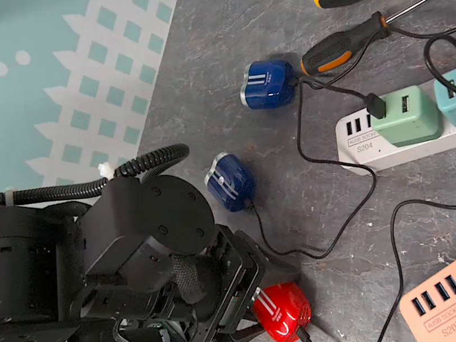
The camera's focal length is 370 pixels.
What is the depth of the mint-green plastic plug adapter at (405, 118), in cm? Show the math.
Actual size ≈ 4.2 cm
Edges: (398, 90), (412, 143)
Size in pixels = √((412 − 398)² + (143 − 90)²) = 55 px
Distance = focal length × actual size ÷ size in pixels = 370 × 4.2 ÷ 55 = 28.3 cm
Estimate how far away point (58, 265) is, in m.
0.251
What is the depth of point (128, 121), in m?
0.753
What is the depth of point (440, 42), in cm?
34.4
